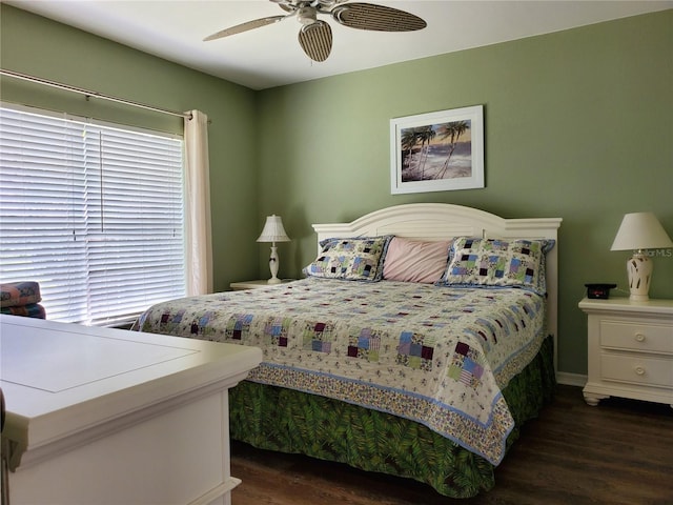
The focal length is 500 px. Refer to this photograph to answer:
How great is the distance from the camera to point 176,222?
4176 mm

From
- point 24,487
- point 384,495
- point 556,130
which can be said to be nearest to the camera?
point 24,487

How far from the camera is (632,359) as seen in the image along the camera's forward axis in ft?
9.79

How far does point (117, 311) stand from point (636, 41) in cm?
404

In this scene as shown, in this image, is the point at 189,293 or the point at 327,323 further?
the point at 189,293

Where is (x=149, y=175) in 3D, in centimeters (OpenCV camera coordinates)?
(-146, -61, 395)

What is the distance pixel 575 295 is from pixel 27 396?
3638mm

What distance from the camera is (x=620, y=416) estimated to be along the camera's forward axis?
2904 mm

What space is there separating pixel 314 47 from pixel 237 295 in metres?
1.53

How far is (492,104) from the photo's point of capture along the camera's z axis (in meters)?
3.80

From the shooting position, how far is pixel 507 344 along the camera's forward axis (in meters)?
2.31

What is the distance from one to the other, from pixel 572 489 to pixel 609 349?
125 centimetres

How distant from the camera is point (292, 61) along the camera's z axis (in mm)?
4137

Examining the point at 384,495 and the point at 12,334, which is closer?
the point at 12,334

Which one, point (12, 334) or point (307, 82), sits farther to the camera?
point (307, 82)

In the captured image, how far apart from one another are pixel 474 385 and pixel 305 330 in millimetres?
797

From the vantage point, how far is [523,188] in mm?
3709

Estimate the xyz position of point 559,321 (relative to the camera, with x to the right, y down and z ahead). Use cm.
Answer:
(159, 49, 358)

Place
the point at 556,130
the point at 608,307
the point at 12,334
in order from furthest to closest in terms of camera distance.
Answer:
1. the point at 556,130
2. the point at 608,307
3. the point at 12,334

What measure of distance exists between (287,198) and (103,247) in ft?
5.88

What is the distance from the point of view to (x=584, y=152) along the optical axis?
3.48m

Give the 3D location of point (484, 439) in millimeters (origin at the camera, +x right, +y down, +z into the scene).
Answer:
(534, 675, 1817)

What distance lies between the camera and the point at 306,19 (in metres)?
2.40
